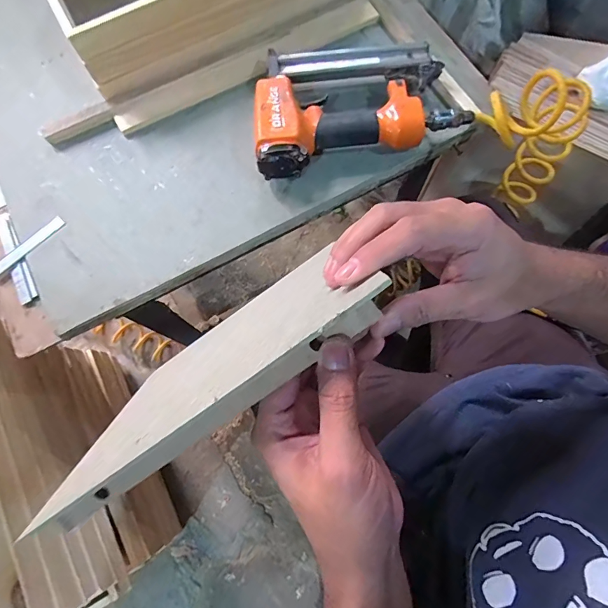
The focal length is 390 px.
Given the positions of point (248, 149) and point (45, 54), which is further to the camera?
point (45, 54)

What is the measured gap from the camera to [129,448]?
203 millimetres

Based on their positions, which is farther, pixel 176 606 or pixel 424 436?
pixel 176 606

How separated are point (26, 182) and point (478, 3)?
2.374 feet

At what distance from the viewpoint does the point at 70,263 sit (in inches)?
18.16

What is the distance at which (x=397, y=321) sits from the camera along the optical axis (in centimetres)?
20.9

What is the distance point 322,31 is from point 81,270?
463 mm

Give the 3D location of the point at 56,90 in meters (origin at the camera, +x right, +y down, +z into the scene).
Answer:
(-0.337, -0.291, 0.531)

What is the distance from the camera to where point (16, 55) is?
0.550 meters

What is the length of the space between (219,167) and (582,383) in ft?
1.591

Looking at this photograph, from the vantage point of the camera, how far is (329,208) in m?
0.488

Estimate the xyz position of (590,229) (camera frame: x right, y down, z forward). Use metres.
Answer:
(0.805, -0.209, 1.095)

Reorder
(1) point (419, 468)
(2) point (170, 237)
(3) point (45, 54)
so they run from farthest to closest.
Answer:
(3) point (45, 54)
(2) point (170, 237)
(1) point (419, 468)

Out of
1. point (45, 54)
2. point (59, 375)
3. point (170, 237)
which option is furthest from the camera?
point (59, 375)

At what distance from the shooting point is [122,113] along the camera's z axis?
50.8 cm

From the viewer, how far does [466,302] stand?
0.216 meters

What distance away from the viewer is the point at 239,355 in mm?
226

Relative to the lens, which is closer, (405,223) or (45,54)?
(405,223)

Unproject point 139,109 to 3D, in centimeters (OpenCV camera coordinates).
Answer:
(-21.3, -25.3, 50.7)

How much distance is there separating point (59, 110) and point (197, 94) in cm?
18.6

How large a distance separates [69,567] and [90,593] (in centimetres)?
4.4

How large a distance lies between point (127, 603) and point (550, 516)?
0.822 metres

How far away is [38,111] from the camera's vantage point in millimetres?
523
